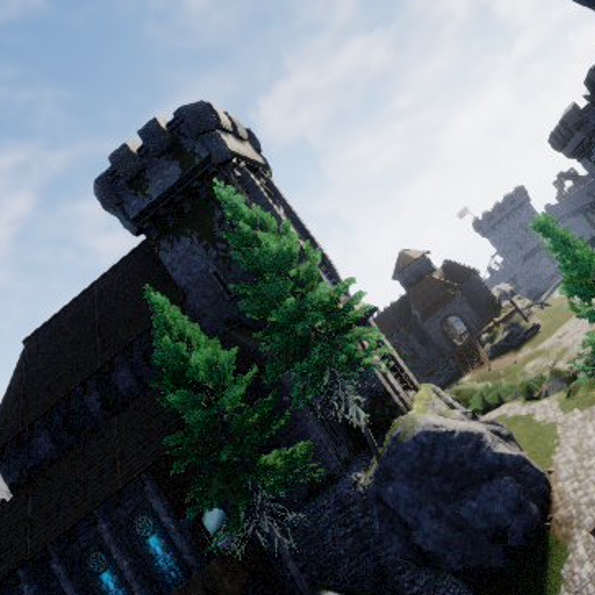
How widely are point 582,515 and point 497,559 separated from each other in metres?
3.77

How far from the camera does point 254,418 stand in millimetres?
22876

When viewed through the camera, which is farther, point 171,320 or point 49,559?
point 49,559

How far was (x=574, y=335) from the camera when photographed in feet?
154

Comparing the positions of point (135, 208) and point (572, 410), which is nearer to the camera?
point (572, 410)

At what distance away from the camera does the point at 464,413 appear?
2651 cm

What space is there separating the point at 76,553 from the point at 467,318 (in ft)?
151

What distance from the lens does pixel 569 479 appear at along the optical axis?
22.5 m

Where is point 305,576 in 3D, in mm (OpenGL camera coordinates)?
(633, -11626, -24967)

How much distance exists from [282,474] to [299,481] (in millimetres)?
1079

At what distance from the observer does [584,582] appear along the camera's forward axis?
18.6 metres

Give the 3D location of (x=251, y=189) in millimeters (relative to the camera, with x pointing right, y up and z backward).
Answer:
(-2464, 6238, -29651)

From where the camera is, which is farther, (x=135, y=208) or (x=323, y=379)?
(x=135, y=208)

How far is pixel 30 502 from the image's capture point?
31.4 m

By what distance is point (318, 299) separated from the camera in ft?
69.6

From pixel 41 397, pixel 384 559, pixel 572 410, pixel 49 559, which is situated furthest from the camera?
pixel 41 397

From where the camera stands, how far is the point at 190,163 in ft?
94.7

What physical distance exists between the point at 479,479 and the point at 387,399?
6474 mm

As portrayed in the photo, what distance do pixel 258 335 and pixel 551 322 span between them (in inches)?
1796

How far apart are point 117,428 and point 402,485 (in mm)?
15556

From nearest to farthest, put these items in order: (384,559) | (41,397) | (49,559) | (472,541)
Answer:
(472,541) → (384,559) → (49,559) → (41,397)

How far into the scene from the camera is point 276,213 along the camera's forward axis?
29272 millimetres

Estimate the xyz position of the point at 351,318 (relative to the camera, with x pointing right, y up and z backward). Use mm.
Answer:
(2388, -761, -22519)
